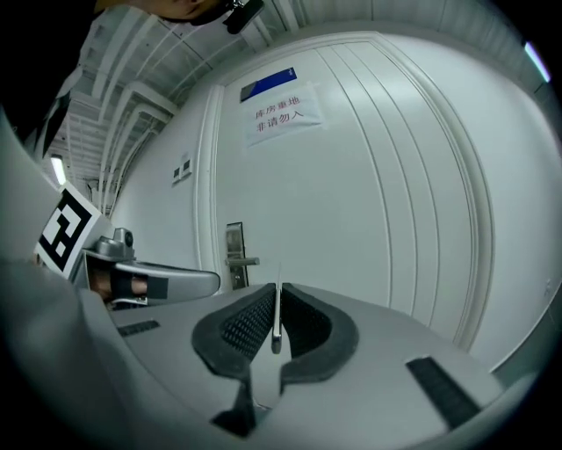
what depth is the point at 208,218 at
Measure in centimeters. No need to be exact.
50 centimeters
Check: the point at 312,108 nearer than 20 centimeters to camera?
no
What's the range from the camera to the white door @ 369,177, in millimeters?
314 millimeters
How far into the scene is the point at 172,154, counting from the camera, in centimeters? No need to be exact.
71 centimeters
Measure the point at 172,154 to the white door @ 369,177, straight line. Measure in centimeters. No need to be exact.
113 centimeters
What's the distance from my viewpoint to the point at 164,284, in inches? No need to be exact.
3 inches
